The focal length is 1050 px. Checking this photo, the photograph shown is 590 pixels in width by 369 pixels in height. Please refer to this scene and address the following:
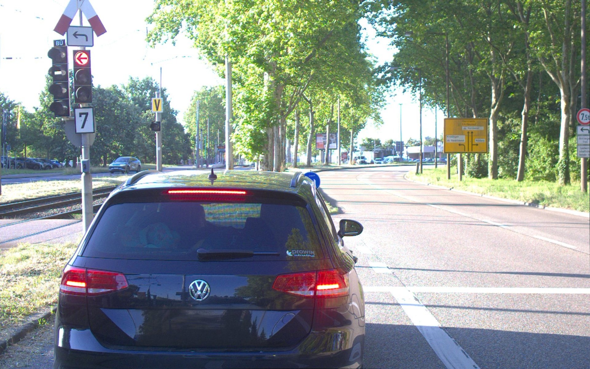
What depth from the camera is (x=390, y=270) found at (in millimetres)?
14555

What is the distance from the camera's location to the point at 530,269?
1512 centimetres

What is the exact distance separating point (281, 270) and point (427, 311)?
5.54 metres

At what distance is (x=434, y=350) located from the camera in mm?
8725

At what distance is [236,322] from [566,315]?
605cm

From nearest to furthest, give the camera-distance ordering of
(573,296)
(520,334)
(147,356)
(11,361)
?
1. (147,356)
2. (11,361)
3. (520,334)
4. (573,296)

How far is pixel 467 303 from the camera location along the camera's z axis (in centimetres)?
1152

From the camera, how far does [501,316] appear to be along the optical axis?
408 inches

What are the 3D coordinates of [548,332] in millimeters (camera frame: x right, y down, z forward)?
(2326, 1370, 9566)

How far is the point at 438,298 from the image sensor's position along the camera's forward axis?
11756 millimetres

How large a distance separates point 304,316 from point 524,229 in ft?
64.1

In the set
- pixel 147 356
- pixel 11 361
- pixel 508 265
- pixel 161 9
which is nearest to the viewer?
pixel 147 356

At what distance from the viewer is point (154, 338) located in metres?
5.29

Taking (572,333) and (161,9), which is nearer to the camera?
(572,333)

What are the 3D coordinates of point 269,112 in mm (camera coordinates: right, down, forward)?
(-923, -2697, 41947)

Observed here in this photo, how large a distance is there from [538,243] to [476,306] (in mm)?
9454

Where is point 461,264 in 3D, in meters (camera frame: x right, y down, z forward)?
(2.49, 1.24, 15.61)

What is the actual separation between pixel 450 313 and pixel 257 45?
31.6 meters

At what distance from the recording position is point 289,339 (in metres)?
5.36

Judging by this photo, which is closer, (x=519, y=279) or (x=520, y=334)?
(x=520, y=334)

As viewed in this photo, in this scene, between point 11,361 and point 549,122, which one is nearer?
point 11,361

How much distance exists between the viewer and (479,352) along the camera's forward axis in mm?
8571

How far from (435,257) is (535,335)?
7.49 m
